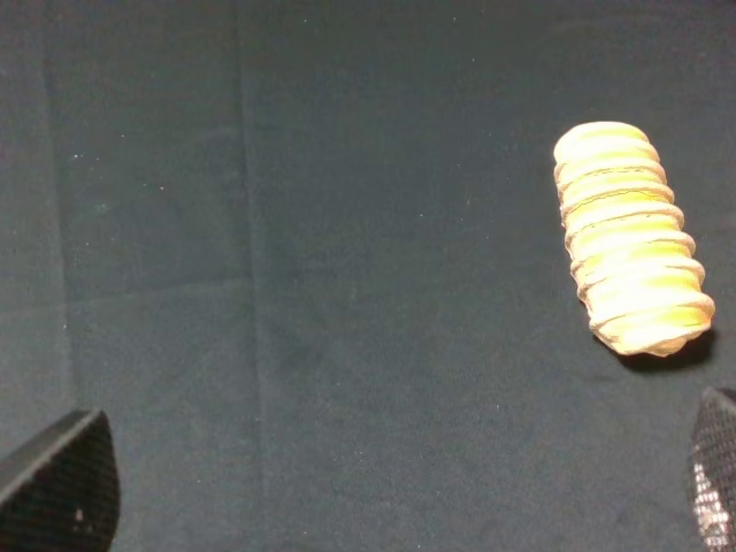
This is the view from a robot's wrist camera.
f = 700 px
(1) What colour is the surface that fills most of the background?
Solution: Dark grey to black
(2) Is the black cloth at column 286, row 288 farther from the camera than point column 466, row 505? True or false?
Solution: true
(3) How far off is point column 405, row 522 from the black cloth at column 286, row 288?
Solution: approx. 14.2 centimeters
(4) How far is point column 405, row 522 from me, looking through this camera?
Solution: approx. 33.4 centimeters
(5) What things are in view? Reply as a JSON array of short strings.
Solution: ["ridged cylindrical object", "cloth", "left gripper finger", "right gripper finger"]
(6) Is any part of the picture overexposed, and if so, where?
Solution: Yes, parts of the ridged object
